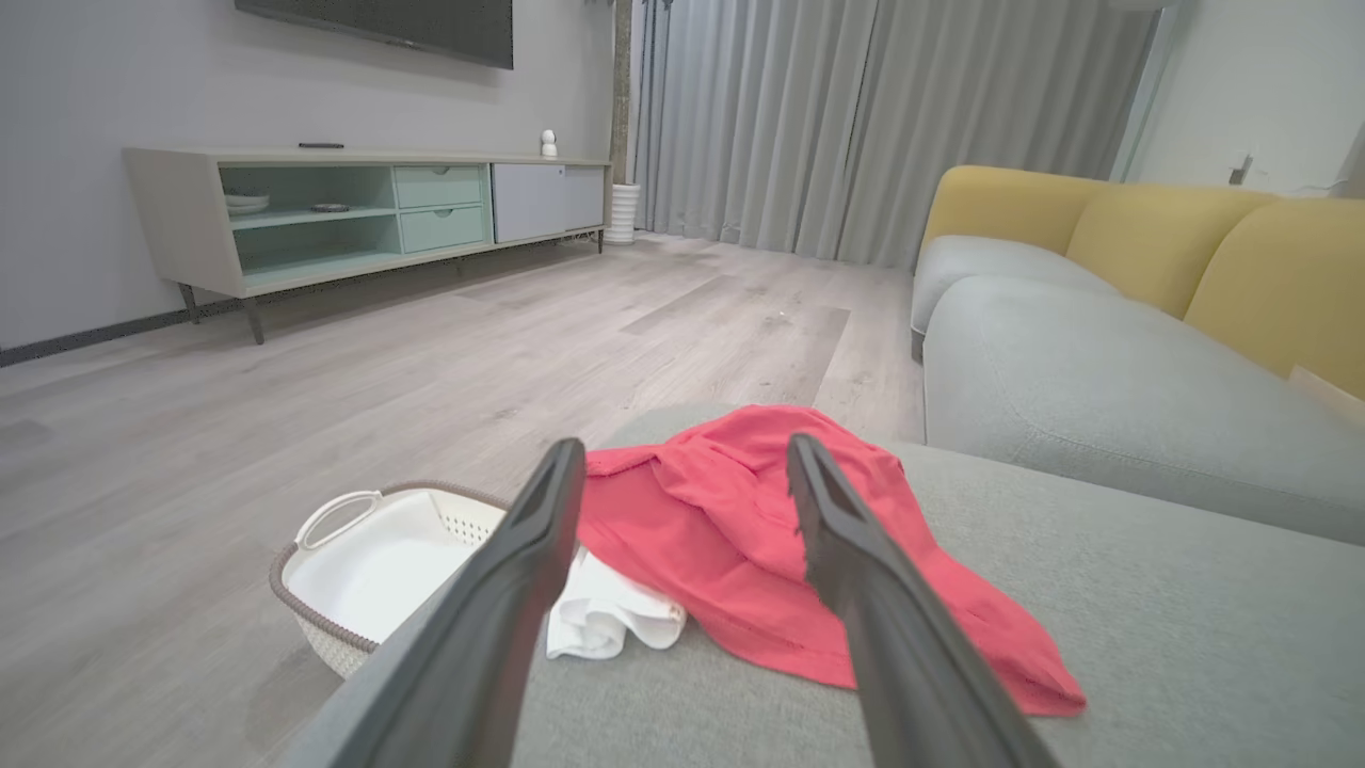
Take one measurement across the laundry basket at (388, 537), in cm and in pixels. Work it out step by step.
Physical span ≈ 24.2 cm
Edges: (300, 625), (444, 483)
Apparent span = √((444 − 300)² + (625 − 483)²) = 202 px
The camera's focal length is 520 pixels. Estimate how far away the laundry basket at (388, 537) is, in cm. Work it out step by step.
Distance = focal length × physical span / apparent span = 520 × 24.2 / 202 = 62.3 cm
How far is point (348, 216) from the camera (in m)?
1.645
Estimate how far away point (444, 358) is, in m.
1.498
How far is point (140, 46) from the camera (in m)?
1.279
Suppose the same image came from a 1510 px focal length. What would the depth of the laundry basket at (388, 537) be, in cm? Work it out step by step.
Distance = focal length × physical span / apparent span = 1510 × 24.2 / 202 = 180.9 cm
